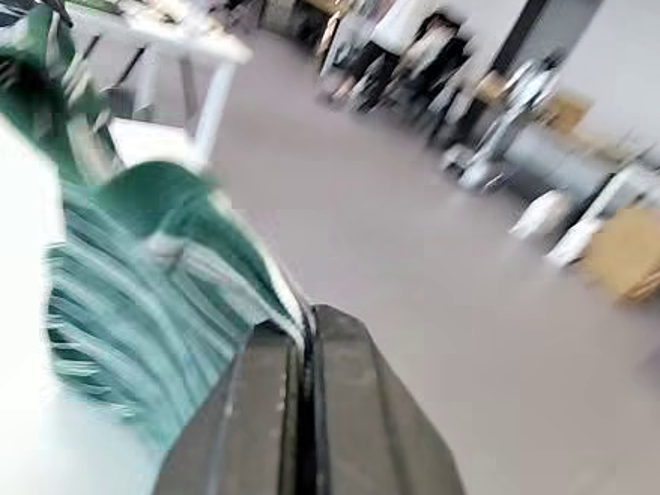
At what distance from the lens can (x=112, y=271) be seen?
6.29 inches

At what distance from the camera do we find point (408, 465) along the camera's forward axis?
0.219 ft

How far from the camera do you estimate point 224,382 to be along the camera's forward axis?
0.07 meters

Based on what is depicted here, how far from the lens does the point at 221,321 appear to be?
0.338ft
